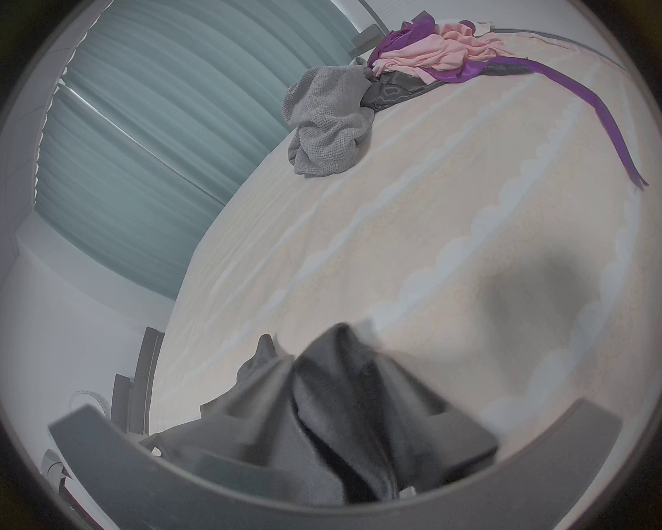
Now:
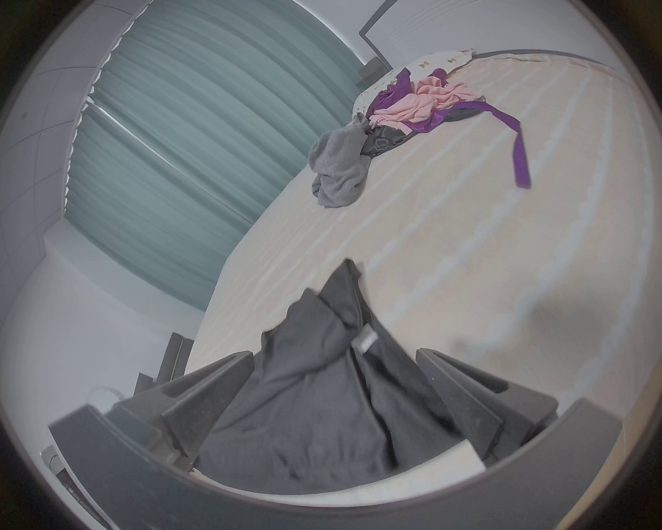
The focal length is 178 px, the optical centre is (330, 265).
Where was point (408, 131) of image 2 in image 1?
[429, 80]
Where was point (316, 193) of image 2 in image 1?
[292, 159]
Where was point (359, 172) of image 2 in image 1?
[360, 123]
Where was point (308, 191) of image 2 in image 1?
[285, 159]
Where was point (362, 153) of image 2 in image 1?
[363, 104]
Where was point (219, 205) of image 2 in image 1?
[188, 185]
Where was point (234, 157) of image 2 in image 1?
[205, 131]
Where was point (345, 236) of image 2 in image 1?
[341, 223]
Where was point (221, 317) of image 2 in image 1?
[181, 323]
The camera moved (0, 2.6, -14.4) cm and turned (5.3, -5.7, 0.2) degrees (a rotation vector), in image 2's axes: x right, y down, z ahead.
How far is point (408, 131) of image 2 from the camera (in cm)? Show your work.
Match in image 1: (429, 80)
Lens distortion: too large to triangulate
Estimated depth ≈ 33.5 cm
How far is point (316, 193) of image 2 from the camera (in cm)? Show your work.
Match in image 1: (292, 159)
Lens distortion: too large to triangulate
Estimated depth ≈ 50.1 cm
